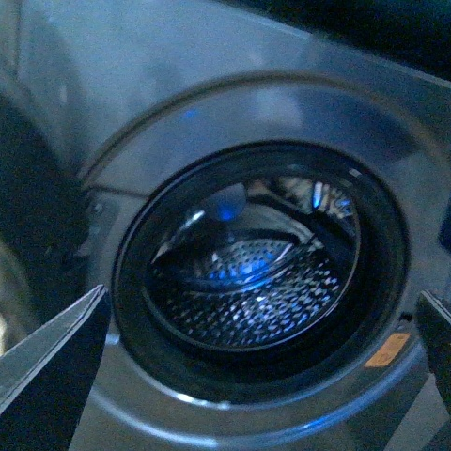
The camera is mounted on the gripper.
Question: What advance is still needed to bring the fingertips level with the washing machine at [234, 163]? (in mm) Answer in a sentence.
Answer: The axial distance from the jaws to the washing machine is 272 millimetres.

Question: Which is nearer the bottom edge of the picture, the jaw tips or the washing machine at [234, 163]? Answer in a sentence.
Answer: The jaw tips are nearer the bottom of the picture than the washing machine at [234, 163].

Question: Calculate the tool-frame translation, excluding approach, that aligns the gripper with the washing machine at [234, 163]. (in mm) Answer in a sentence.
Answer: The alignment correction needed for the washing machine at [234, 163] in the tool frame is 2 millimetres to the right and 57 millimetres down.

